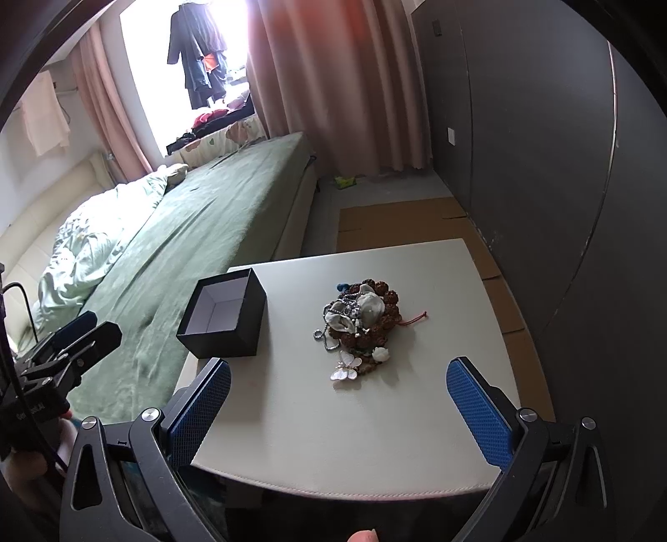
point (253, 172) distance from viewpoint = 96.3 centimetres
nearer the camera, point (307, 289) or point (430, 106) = point (307, 289)
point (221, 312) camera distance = 38.7 centimetres
